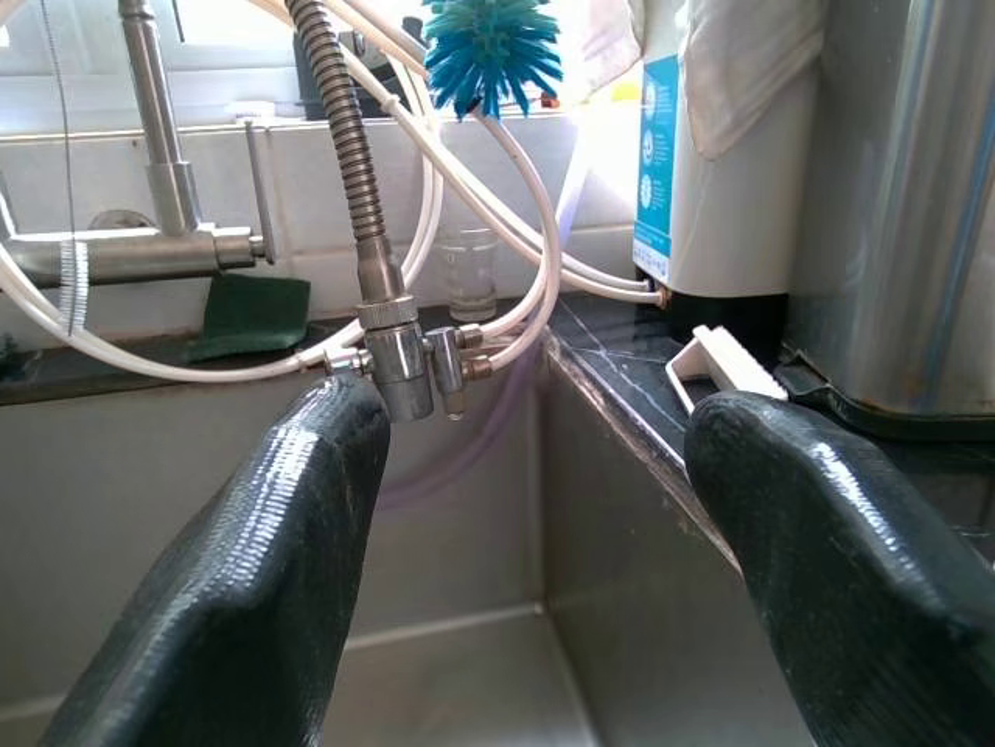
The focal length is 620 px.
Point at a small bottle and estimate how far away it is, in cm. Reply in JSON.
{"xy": [468, 249], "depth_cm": 39.5}
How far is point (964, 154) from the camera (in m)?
0.20
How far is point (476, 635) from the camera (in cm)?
46.3
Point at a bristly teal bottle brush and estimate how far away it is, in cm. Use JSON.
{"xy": [492, 45], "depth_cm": 24.5}
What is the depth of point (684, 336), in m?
0.35
